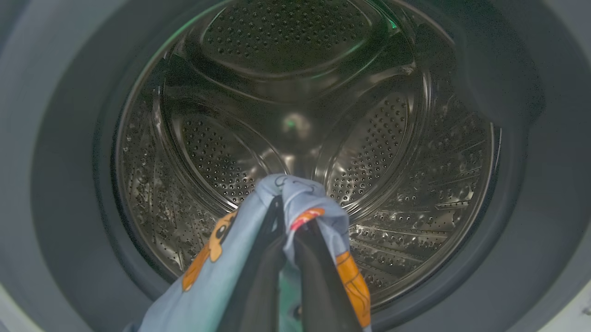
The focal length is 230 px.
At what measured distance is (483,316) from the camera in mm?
155

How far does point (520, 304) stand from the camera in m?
0.135

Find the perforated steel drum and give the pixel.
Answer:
(369,138)

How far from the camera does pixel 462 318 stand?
0.551 feet

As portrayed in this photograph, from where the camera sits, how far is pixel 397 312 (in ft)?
0.714

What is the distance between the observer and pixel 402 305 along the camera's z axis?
0.717 ft
